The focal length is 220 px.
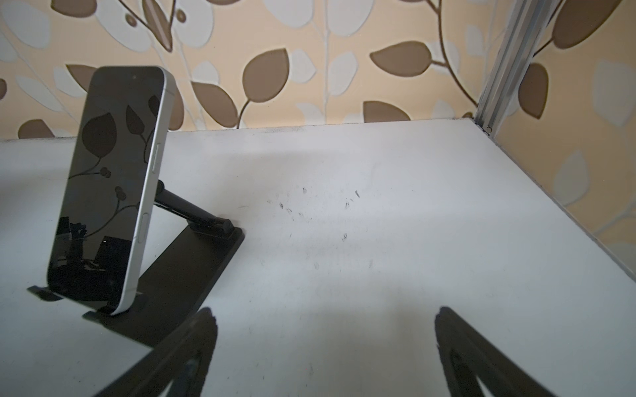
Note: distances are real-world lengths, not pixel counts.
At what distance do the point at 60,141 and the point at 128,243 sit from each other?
0.574 m

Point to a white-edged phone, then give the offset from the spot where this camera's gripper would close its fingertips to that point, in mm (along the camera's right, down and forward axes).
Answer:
[110, 186], offset (-139, -55, 50)

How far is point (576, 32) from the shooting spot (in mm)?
265

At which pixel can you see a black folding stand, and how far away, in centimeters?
[186, 265], 22.0 centimeters

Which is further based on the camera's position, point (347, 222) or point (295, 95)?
point (295, 95)

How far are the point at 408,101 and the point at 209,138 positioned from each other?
41.6 cm

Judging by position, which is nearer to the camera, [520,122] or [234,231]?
[234,231]

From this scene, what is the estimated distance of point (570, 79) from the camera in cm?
26.8

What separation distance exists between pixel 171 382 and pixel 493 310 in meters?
0.218

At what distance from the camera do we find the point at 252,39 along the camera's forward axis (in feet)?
1.306

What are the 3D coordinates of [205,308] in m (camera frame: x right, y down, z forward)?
(-0.048, 0.043, 0.090)

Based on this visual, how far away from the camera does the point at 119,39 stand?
0.385 metres

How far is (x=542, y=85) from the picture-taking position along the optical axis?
1.002 ft

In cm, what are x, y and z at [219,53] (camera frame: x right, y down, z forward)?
(-19.0, -24.0, 40.7)

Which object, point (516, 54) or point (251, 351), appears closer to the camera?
point (251, 351)

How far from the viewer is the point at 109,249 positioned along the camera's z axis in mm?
140

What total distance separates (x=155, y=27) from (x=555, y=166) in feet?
2.057

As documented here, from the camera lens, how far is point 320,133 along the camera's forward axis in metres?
0.424

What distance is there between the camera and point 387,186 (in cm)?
29.9
